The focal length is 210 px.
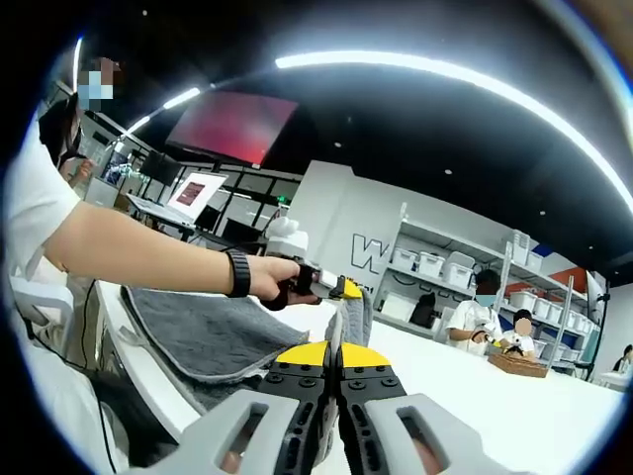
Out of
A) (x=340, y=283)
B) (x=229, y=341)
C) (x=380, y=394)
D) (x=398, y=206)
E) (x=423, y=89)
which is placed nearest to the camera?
(x=380, y=394)

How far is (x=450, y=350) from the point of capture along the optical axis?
2.804ft

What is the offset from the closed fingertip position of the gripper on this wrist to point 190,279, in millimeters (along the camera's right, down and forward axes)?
(-164, -19, 67)

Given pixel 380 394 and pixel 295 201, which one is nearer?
pixel 380 394

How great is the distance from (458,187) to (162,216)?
3202mm

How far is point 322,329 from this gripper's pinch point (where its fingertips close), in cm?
50.0

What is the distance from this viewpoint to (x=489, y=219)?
2.595m

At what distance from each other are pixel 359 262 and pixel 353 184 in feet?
4.091

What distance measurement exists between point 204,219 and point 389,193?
9.524ft

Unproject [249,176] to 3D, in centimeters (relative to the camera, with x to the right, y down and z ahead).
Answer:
(-180.3, -162.7, 441.0)

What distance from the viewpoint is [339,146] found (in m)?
2.897

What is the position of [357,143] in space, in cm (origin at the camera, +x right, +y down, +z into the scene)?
(42.3, -146.4, 270.0)

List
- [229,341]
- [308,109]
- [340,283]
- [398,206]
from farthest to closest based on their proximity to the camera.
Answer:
[398,206], [308,109], [340,283], [229,341]

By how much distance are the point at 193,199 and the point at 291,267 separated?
699 mm

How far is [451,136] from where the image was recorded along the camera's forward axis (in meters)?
1.839

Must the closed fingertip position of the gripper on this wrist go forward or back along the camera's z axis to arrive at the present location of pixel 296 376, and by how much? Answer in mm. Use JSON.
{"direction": "back", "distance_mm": 55}

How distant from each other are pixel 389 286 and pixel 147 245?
2837mm

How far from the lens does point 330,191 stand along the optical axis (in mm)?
3062

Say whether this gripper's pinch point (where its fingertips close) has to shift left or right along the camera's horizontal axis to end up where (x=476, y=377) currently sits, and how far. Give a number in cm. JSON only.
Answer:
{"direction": "right", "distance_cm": 47.0}

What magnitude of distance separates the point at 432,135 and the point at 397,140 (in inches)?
19.35

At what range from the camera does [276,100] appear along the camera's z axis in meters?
0.735

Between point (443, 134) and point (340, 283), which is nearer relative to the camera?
point (340, 283)

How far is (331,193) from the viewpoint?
3.053m

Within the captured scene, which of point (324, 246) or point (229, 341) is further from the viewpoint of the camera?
point (324, 246)

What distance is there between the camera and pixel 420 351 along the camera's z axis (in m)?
0.677

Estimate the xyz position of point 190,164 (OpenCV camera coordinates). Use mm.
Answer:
(-3820, -2288, 4572)

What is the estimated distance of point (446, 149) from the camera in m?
2.059
